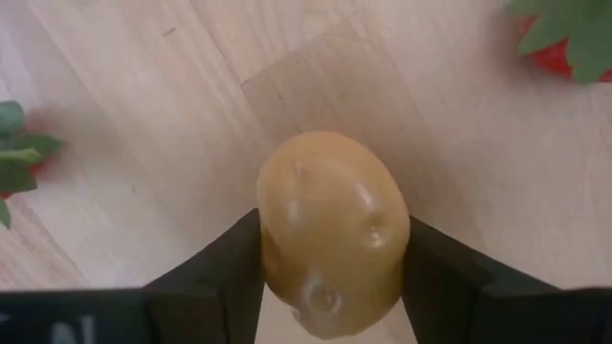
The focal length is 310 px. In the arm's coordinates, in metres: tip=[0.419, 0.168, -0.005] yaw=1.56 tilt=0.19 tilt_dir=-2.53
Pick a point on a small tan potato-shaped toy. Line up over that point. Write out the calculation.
Small tan potato-shaped toy: at (333, 229)
Going straight down, the gripper lands at: (335, 222)
Offset right in the picture ≈ 0.000 m
Offset up in the picture ≈ 0.009 m (measured in the arm's xy plane; from this camera angle, the point appears below the landing spot)
Picture right, in the arm's axes = (cos(yaw), sin(yaw)) = (cos(1.56), sin(1.56)) = (0.011, 1.000)
Picture up, in the arm's axes = (-sin(yaw), cos(yaw)) = (-1.000, 0.011)
Move = offset right × picture right + offset up × picture up = 0.000 × (0.011, 1.000) + 0.009 × (-1.000, 0.011) = (-0.009, 0.000) m
Target = tip + move = (0.419, 0.168) + (-0.009, 0.000) = (0.410, 0.168) m
Length of the move = √((-0.009)² + 0.000²) = 0.009 m
Lined up already (within 0.02 m)? 0.009 < 0.02, so yes
